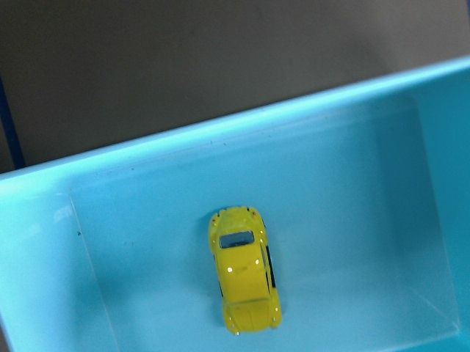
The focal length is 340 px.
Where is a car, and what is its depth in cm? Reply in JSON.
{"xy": [239, 245], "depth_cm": 25.3}
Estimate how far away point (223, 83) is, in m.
0.28
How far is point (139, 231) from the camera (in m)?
0.29
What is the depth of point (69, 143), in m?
0.28
